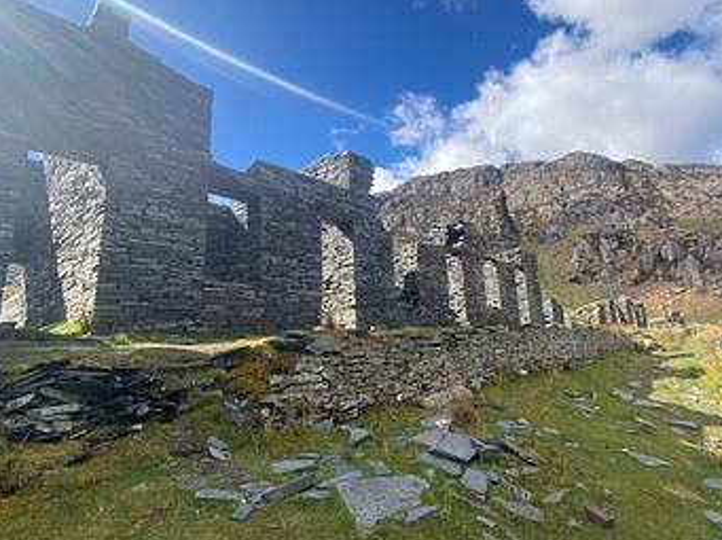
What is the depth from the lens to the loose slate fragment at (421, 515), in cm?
461.7
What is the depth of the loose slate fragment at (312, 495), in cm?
480.5
